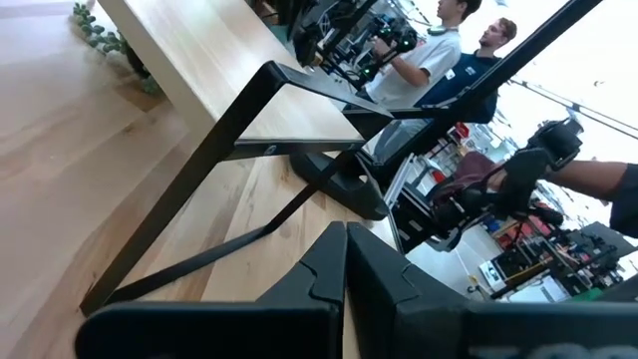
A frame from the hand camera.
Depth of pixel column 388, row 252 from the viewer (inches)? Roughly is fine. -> 3in.
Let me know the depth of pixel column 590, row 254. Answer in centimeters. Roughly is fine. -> 307cm.
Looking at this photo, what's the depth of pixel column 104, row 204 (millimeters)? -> 230mm.
